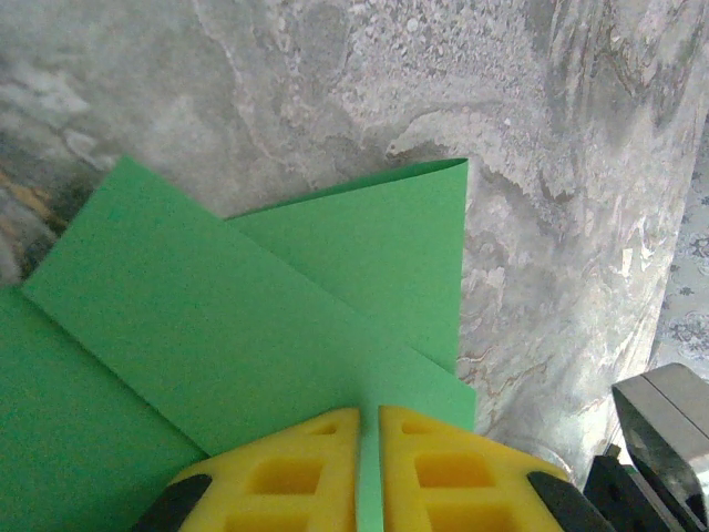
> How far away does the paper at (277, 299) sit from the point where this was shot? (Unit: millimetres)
66 millimetres
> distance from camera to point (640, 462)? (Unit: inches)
6.0 inches
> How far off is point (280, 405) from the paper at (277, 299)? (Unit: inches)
0.7 inches
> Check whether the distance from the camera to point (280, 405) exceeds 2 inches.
Yes
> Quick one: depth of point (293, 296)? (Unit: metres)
0.068 metres
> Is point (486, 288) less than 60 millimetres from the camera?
No
